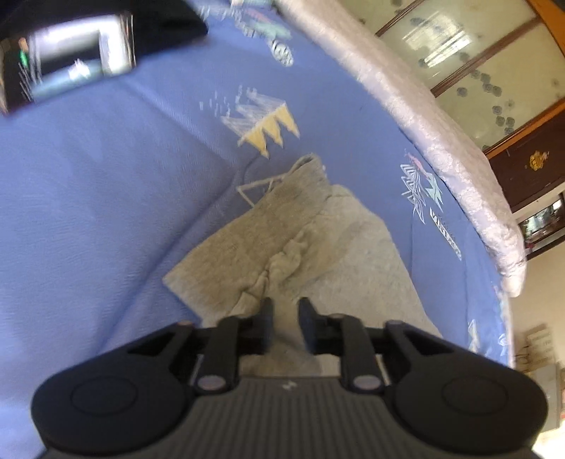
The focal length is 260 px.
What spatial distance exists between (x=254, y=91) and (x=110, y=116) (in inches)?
7.42

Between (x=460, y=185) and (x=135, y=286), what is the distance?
0.893 meters

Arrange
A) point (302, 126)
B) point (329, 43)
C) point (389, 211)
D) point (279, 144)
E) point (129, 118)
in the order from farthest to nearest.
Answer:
point (329, 43), point (389, 211), point (302, 126), point (279, 144), point (129, 118)

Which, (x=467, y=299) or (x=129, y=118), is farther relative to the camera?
(x=467, y=299)

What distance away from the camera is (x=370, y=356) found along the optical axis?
2.81 inches

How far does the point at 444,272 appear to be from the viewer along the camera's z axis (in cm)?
43.4

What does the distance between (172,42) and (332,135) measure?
10.16 inches

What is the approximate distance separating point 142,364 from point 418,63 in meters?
2.306

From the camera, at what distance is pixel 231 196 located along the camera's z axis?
0.205 m

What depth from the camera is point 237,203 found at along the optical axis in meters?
0.205

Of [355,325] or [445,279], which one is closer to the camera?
[355,325]

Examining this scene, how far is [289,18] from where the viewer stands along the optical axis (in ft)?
1.886

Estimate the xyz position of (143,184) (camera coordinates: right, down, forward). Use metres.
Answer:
(-0.101, -0.041, 0.160)

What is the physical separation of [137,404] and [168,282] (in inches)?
4.13

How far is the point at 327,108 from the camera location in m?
0.399

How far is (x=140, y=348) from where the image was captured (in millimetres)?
73

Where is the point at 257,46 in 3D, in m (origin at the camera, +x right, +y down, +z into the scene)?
(-0.055, -0.341, 0.361)

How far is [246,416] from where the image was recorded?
0.048 meters

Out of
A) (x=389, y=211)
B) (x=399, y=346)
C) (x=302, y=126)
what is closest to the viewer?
(x=399, y=346)

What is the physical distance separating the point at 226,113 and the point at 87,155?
14.9 cm

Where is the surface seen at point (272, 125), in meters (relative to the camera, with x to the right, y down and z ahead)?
(-0.019, -0.135, 0.282)

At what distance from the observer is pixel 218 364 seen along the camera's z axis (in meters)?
0.067
